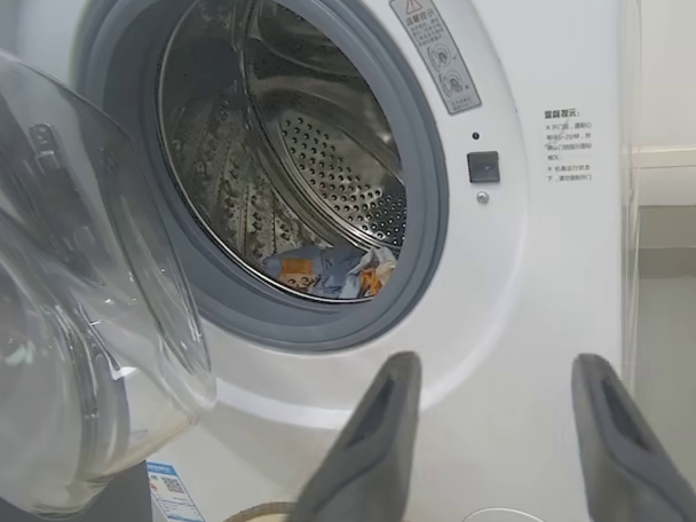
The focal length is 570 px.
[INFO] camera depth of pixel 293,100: 76.2 centimeters
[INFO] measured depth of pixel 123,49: 48.6 centimeters
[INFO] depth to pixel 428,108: 38.2 centimeters
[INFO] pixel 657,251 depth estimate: 99.9 centimeters
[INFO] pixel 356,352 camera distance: 51.4 centimeters
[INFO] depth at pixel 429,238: 42.4 centimeters
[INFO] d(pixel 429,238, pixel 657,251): 78.8 centimeters
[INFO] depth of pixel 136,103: 53.6 centimeters
